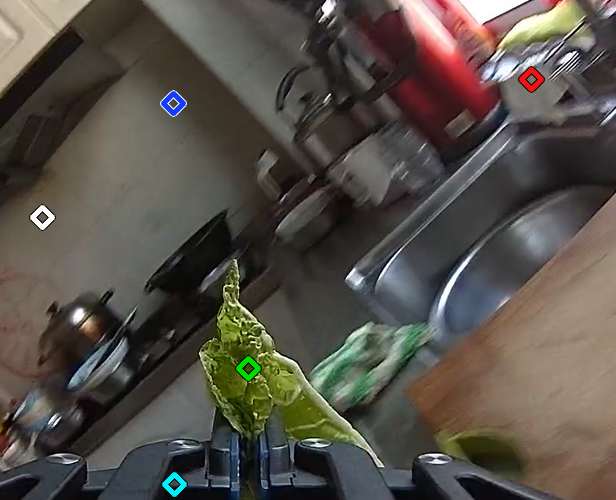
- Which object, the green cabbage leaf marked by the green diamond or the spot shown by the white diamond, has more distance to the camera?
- Of the two, the green cabbage leaf marked by the green diamond and the spot shown by the white diamond, the farther is the spot shown by the white diamond.
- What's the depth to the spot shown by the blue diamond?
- The spot shown by the blue diamond appears at a camera distance of 61.1 inches.
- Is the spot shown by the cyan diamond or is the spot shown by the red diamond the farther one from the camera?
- Seen from the camera, of the spot shown by the cyan diamond and the spot shown by the red diamond the further one is the spot shown by the red diamond.
